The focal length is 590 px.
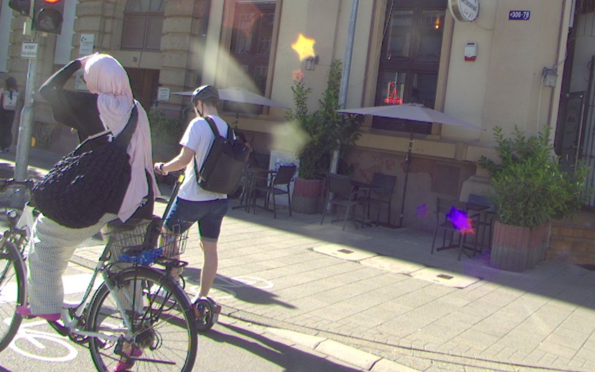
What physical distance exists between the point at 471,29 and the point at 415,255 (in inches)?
165

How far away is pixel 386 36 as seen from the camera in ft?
37.1

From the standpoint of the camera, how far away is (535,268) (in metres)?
8.35

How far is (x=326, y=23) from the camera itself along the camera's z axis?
11838mm

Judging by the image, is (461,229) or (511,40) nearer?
(461,229)

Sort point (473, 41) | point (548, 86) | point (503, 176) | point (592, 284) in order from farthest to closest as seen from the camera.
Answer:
point (473, 41)
point (548, 86)
point (503, 176)
point (592, 284)

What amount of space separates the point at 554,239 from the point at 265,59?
7170 millimetres

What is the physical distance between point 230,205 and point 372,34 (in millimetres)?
7163

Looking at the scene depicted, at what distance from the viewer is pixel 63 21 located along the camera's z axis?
335 inches

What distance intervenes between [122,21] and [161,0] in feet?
5.04

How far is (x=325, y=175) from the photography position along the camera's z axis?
453 inches

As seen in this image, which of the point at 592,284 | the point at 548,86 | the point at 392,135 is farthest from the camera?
the point at 392,135

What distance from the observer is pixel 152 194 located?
3.46 m

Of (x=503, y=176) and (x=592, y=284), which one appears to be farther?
(x=503, y=176)

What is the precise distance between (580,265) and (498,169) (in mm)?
1944

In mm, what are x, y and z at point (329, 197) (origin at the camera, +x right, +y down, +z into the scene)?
(627, 218, 11281)

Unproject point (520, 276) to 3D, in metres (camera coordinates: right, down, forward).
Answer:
(3.00, 1.17, 7.77)

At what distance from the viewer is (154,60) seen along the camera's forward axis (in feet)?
50.3

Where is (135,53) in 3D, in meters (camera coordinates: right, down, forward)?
(-4.20, -3.34, 15.75)

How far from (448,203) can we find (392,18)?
15.3ft

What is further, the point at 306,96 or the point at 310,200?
the point at 306,96

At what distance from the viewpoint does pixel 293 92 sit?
41.0 ft

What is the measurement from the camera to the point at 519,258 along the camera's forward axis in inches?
312
